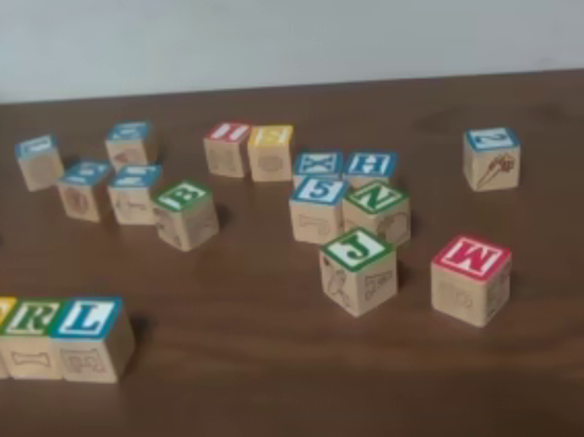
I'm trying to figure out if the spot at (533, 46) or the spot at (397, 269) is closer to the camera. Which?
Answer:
The spot at (397, 269)
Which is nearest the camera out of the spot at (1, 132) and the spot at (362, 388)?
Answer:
The spot at (362, 388)
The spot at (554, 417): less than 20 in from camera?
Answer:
Yes
